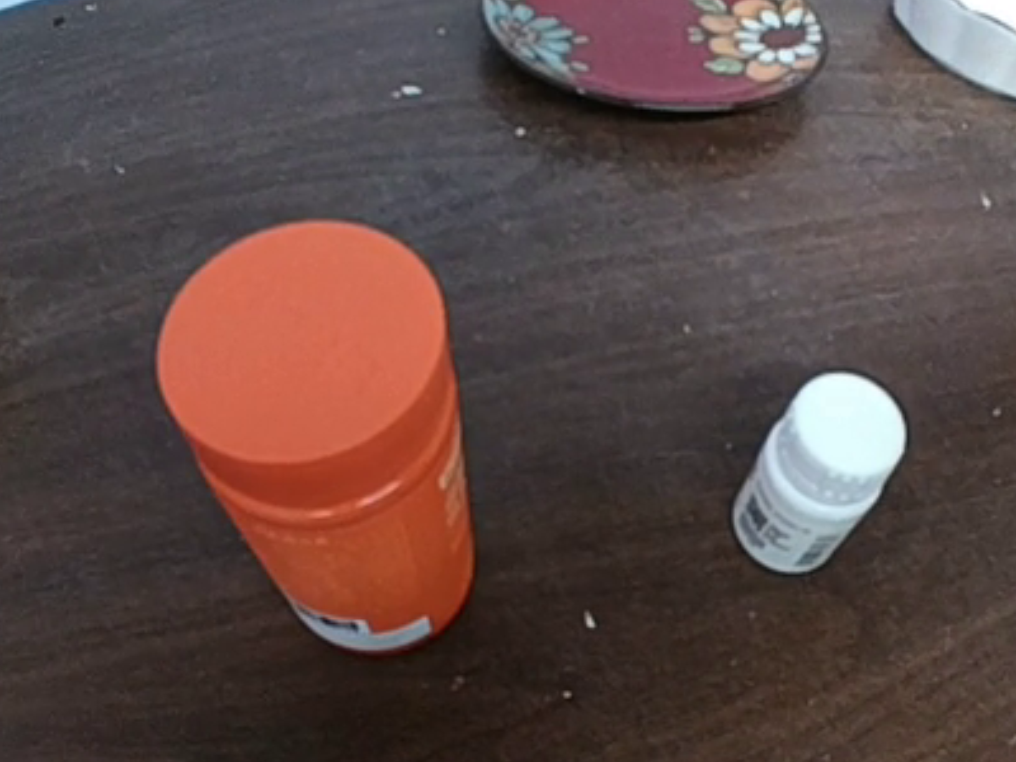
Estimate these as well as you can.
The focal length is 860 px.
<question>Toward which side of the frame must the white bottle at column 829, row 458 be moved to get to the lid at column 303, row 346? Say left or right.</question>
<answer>left</answer>
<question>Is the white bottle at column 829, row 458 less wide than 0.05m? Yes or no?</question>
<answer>Yes.</answer>
